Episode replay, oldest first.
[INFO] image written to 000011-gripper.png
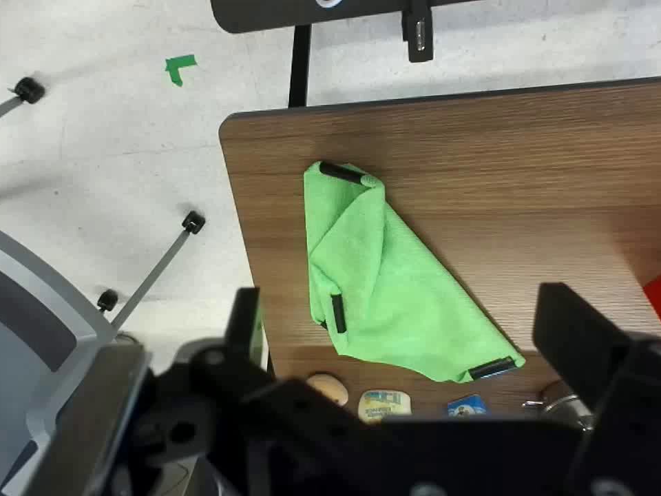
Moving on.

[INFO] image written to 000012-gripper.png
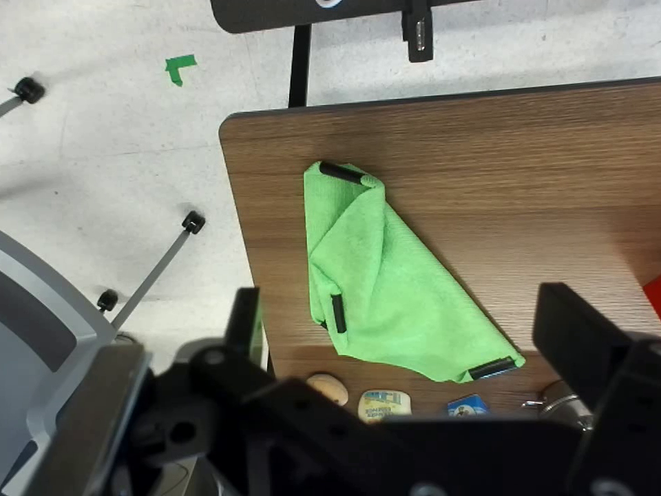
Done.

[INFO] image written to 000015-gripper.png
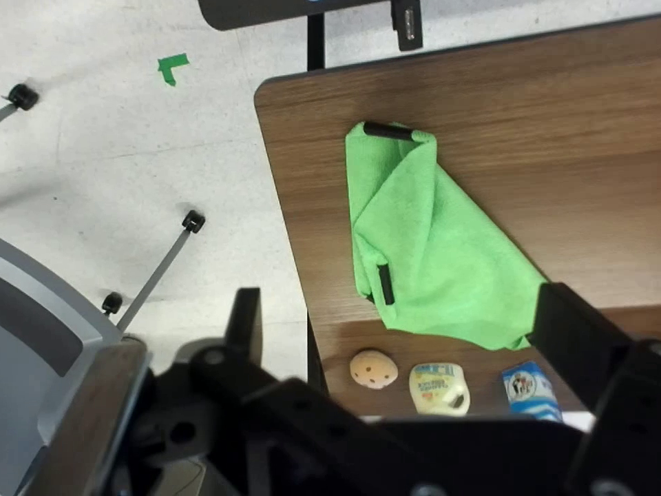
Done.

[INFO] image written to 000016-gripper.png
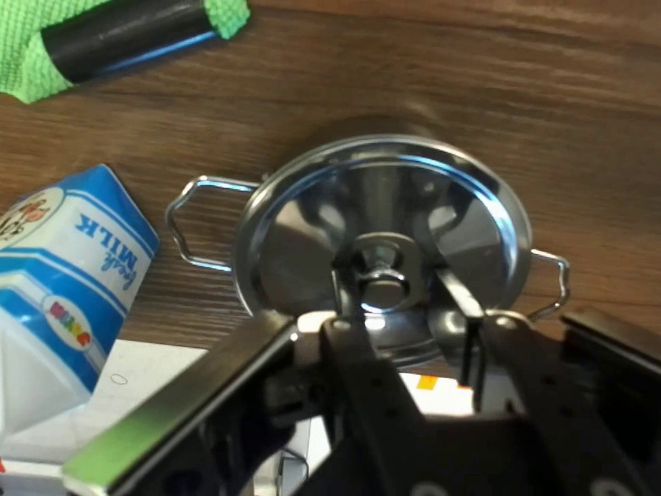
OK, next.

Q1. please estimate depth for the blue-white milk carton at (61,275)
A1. Approximately 0.15 m

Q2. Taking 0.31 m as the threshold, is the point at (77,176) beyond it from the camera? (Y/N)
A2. N

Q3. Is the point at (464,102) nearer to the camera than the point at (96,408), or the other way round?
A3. The point at (464,102)

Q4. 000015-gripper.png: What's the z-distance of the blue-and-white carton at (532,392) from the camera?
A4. Approximately 0.57 m

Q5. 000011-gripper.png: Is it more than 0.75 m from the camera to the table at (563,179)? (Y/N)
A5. N

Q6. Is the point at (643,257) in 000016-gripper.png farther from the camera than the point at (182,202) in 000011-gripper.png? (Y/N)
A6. N

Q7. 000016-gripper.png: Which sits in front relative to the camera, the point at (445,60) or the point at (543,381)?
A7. The point at (543,381)

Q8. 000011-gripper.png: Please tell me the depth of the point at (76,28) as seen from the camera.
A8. Approximately 1.21 m

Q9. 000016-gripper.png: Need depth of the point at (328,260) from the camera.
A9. Approximately 0.17 m

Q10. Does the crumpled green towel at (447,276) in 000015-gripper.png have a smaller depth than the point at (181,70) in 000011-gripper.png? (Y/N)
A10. Y

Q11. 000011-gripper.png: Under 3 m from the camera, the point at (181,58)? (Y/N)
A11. Y

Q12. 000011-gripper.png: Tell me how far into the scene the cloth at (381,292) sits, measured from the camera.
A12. Approximately 0.55 m

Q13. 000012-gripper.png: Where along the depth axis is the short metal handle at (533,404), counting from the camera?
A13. Approximately 0.62 m

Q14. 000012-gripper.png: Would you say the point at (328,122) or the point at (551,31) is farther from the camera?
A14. The point at (551,31)

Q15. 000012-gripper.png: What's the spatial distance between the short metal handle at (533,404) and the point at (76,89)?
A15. Approximately 1.28 m

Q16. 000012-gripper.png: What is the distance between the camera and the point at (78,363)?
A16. Approximately 1.03 m

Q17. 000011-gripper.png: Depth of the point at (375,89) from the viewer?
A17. Approximately 1.15 m

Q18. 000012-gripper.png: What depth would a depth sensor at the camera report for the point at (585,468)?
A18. Approximately 0.07 m

